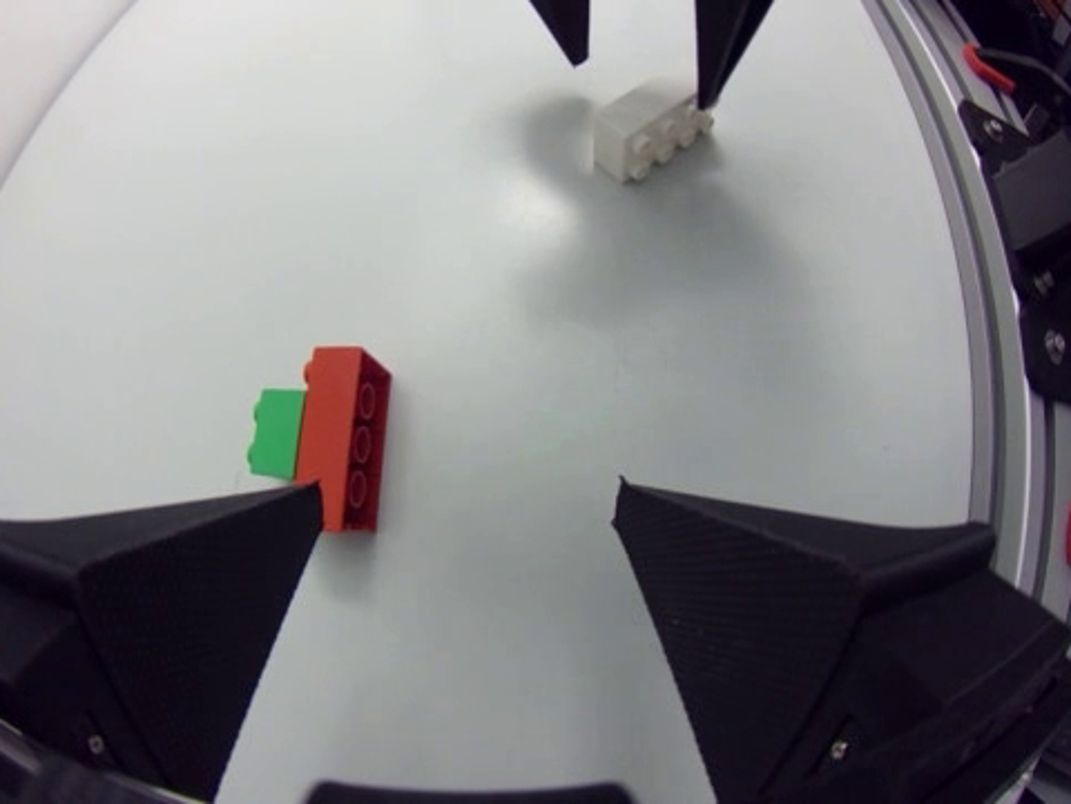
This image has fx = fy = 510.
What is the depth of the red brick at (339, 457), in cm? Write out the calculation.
Actual span ≈ 6.3 cm
Edges: (332, 533), (351, 346)
Span in the image = √((351 - 332)² + (533 - 346)²) = 188 px
Distance from the camera = focal length · actual span / span in the image = 510 · 6.3 / 188 = 17.1 cm
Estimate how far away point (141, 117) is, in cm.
32.8
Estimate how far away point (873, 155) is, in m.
0.18
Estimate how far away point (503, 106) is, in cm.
23.5
